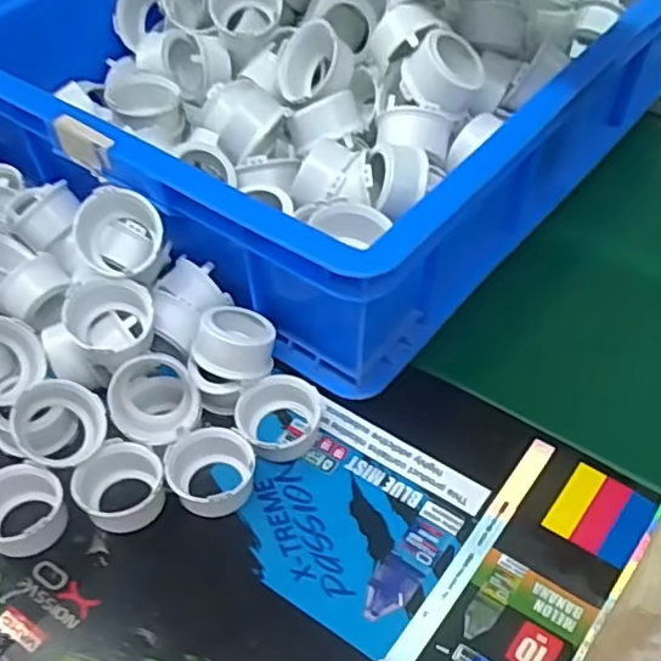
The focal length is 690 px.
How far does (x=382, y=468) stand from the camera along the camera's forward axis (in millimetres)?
433

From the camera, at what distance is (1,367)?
452mm

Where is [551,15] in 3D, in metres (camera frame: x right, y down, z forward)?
(0.157, -0.215, 0.565)

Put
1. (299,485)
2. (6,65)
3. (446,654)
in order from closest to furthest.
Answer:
(446,654) < (299,485) < (6,65)

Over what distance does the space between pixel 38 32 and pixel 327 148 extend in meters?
0.293

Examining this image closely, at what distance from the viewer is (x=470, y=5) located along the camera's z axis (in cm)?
52.7

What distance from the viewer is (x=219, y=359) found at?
1.472 ft

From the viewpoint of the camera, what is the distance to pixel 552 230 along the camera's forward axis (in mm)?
678

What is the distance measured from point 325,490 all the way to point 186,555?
0.095 m

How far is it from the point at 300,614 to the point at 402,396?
165 mm

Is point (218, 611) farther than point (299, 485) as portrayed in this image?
No

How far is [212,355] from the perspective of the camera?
1.473 ft

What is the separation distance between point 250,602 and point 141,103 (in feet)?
1.208

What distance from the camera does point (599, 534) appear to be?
1.294ft

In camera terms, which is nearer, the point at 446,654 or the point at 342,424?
the point at 446,654

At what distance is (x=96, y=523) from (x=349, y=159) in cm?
27.6

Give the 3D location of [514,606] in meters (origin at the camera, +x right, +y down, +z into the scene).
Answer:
(0.104, 0.158, 0.370)

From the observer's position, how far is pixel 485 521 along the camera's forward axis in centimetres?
40.4

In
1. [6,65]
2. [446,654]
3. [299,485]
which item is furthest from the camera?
[6,65]

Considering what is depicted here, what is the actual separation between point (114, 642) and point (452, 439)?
0.241m

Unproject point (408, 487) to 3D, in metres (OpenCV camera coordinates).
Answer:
(0.049, 0.101, 0.423)

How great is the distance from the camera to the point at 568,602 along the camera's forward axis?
0.370 m

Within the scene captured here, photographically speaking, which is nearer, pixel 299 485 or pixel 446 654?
pixel 446 654
